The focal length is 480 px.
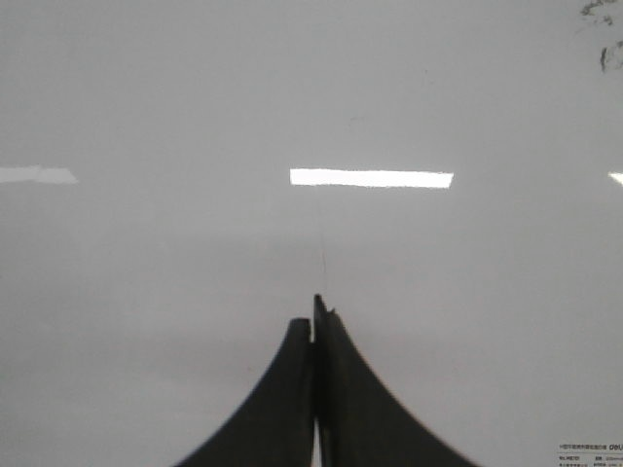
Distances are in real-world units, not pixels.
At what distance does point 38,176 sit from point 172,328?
13.7cm

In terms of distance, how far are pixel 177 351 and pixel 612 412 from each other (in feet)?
0.955

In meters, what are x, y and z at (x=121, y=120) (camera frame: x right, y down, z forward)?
(-0.125, -0.068, 0.322)

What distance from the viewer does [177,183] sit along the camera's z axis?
0.321 m

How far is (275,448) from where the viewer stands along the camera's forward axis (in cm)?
6.5

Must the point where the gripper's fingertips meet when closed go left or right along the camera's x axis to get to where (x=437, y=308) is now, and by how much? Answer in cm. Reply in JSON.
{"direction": "right", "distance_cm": 8.2}

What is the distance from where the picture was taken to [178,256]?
32.3cm

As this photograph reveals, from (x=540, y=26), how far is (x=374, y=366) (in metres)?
0.244

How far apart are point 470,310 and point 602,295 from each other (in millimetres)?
84

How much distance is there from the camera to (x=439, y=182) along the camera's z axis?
1.028 ft

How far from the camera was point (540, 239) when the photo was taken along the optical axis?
1.025 feet

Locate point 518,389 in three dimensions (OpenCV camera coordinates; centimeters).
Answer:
(13.8, 11.0, 31.9)

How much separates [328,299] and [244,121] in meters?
0.131

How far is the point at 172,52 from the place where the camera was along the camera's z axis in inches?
12.53

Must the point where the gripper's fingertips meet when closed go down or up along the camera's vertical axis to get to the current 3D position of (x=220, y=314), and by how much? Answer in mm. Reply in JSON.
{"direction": "down", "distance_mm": 30}

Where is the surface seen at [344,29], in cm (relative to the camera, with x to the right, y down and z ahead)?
(2.3, -12.5, 31.2)

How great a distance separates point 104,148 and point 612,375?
1.205 ft

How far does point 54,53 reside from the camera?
32.3cm

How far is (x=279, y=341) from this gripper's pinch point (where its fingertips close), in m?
0.212

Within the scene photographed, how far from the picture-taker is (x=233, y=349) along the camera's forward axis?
324 millimetres

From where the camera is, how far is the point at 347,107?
0.314 m

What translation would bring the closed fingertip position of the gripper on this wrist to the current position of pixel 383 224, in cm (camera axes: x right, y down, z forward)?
(4.6, -3.1, 20.0)
